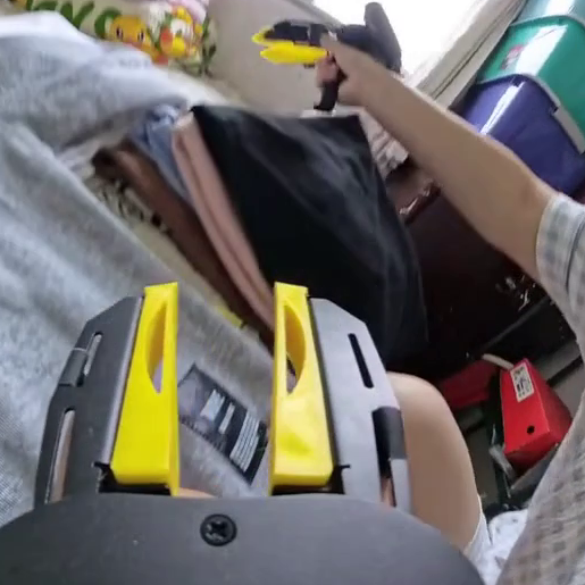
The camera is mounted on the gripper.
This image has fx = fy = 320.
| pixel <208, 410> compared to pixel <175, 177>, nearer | pixel <208, 410> |
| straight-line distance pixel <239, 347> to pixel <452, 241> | 107.2 cm |
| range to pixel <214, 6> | 141.5 cm |
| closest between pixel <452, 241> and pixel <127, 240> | pixel <127, 240> |
